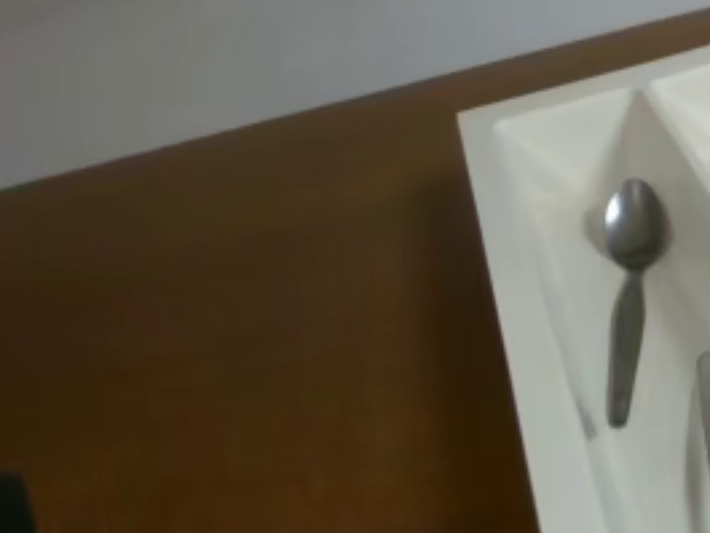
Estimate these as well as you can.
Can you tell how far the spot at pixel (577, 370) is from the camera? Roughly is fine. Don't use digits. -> thirty-three centimetres
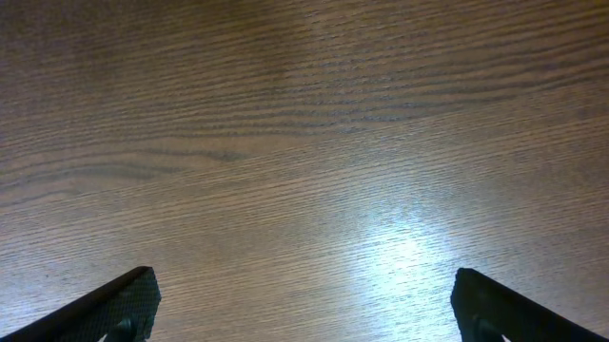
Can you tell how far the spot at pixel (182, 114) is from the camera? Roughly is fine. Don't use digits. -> seventeen centimetres
